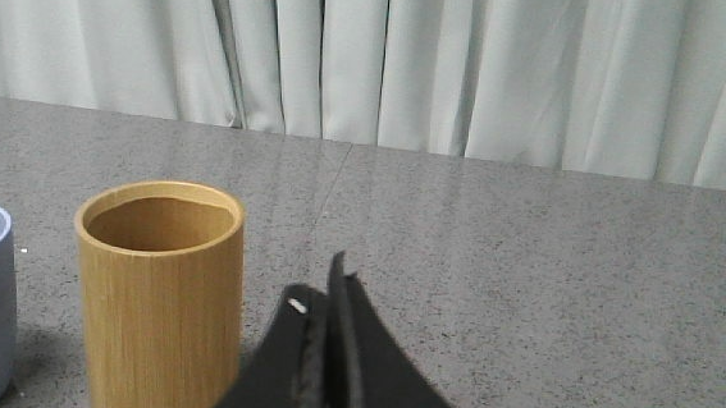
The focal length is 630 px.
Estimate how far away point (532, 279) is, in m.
0.524
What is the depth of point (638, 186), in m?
0.720
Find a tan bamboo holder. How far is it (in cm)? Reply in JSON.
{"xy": [158, 242], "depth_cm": 35.9}
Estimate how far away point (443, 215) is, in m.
0.624
